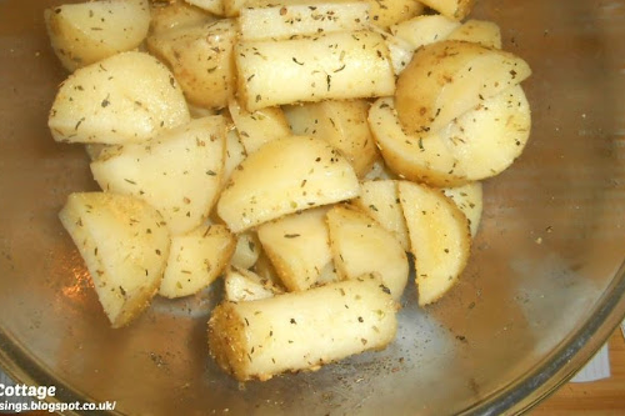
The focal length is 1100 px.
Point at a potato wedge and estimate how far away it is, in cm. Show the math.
Position in the image: (300, 329)
Opposite edges: (210, 349), (395, 309)
Apparent size = √((395 - 210)² + (349 - 309)²) = 189 px
Actual size ≈ 5.8 cm
Depth = focal length × actual size / apparent size = 1100 × 5.8 / 189 = 33.8 cm
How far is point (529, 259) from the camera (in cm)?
37.3
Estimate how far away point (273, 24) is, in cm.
36.9
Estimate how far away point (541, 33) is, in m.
0.393
